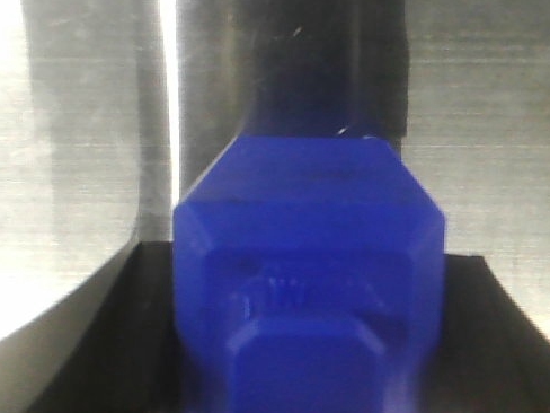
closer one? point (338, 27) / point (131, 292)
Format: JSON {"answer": "point (131, 292)"}
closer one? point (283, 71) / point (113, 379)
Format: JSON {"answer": "point (113, 379)"}
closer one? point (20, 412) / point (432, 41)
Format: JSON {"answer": "point (20, 412)"}
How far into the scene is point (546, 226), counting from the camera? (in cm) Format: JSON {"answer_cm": 15.3}
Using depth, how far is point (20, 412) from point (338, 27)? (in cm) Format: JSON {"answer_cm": 11.2}
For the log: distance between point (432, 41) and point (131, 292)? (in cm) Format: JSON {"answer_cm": 9.7}
